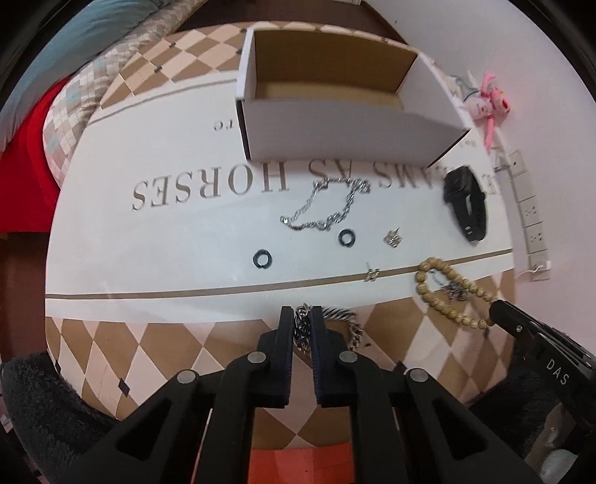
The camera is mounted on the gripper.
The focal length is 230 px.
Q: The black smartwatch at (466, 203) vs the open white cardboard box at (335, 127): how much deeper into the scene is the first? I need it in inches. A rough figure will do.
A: around 1 in
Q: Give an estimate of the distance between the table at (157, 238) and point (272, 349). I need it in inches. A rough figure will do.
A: around 5 in
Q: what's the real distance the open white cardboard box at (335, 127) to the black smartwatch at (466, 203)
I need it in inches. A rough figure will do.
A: around 5 in
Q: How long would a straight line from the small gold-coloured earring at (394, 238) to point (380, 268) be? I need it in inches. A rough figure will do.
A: around 1 in
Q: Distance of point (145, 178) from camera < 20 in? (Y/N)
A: Y
